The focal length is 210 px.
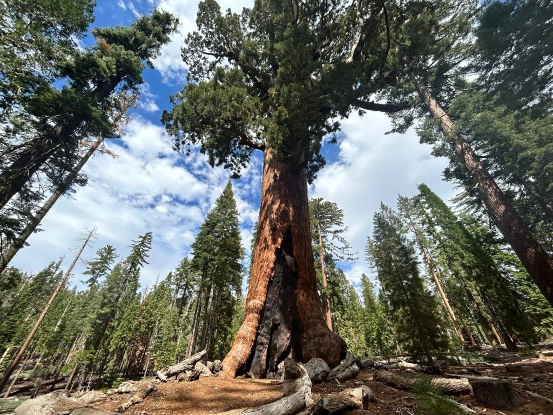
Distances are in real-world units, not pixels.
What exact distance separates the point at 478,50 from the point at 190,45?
13.5m

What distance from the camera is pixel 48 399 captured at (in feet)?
8.97

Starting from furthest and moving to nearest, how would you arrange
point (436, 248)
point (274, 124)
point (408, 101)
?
point (436, 248), point (408, 101), point (274, 124)

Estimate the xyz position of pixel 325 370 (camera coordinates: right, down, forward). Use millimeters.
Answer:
(1111, 3675, 4734)

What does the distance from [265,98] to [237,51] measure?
2.84m

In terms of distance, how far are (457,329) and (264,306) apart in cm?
2695

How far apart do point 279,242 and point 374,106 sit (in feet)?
26.1

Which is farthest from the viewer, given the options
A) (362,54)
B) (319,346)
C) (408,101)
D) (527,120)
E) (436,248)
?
(436,248)

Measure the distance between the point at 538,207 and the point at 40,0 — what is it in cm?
2890

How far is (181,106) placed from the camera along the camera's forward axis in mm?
7969

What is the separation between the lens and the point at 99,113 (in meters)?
10.8

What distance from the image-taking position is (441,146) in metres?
12.4

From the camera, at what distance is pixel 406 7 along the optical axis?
715 centimetres

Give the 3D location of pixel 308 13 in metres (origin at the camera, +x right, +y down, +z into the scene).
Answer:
(1.26, -7.62, 8.27)

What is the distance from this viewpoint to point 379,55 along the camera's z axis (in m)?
7.73

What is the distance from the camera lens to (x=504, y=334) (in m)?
15.5

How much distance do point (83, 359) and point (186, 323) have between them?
12.8 meters

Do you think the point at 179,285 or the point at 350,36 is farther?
the point at 179,285

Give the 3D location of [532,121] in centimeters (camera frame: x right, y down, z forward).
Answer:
(1609, -538, 1322)

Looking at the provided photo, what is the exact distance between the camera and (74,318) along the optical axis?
31109 mm

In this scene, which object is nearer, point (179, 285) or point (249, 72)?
point (249, 72)

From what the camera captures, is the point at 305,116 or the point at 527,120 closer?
the point at 305,116

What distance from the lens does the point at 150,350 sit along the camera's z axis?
35906 millimetres
